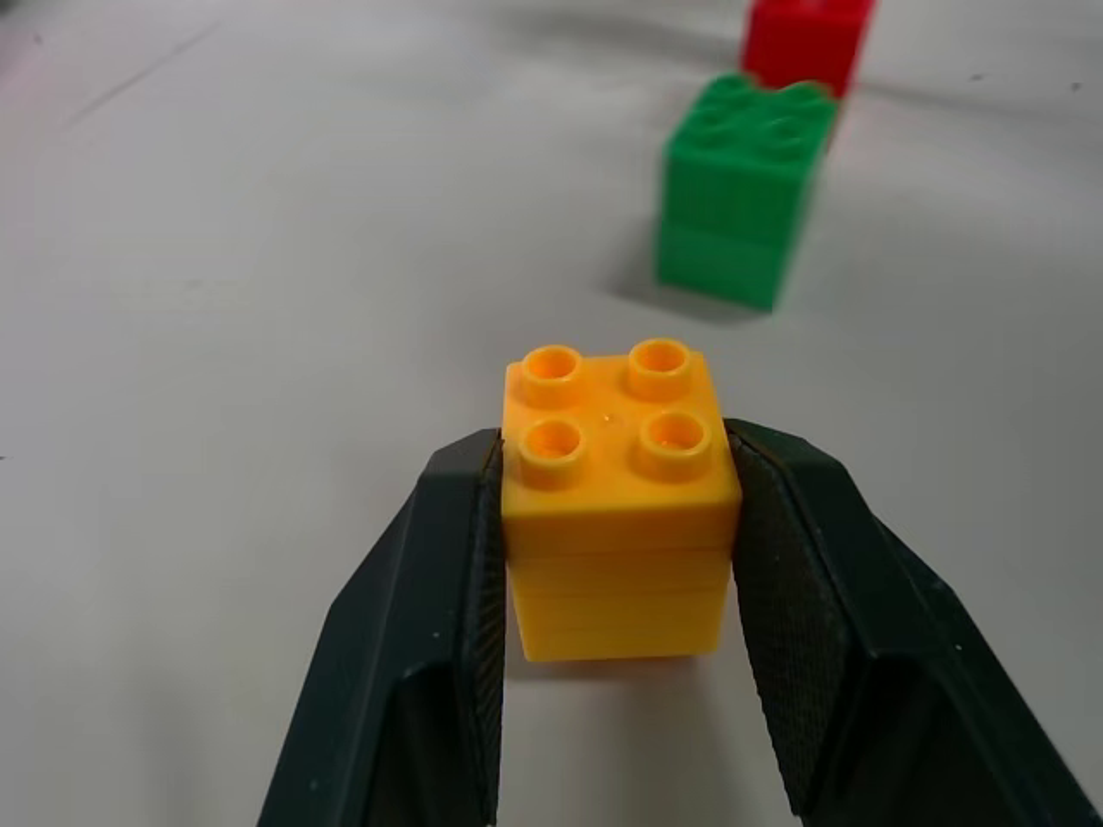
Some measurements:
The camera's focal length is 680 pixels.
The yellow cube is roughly 2.9 cm across.
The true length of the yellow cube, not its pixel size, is 4.5 cm.
